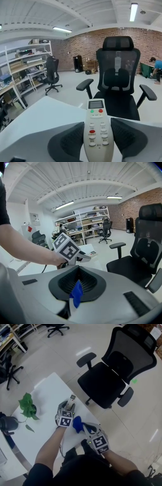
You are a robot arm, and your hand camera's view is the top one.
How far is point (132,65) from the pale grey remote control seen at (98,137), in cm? Looks like 75.9 centimeters.
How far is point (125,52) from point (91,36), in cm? Looks like 344.2 centimeters.
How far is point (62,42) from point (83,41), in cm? Looks like 169.4 centimeters.
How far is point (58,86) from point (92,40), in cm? Looks like 299.8 centimeters.
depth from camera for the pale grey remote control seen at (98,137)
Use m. It's roughly 0.062 meters from the lens.
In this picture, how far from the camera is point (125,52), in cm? Around 55.6 centimeters.
